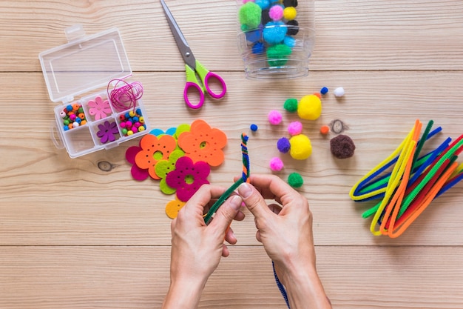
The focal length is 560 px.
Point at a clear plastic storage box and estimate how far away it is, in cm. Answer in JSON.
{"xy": [84, 81], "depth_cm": 82.9}
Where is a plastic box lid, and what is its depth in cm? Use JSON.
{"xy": [83, 63], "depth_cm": 82.8}
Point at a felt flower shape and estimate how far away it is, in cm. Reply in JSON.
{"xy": [203, 143], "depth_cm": 82.7}
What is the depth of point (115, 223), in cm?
83.0
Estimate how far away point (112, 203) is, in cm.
83.1
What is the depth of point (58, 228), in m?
0.833
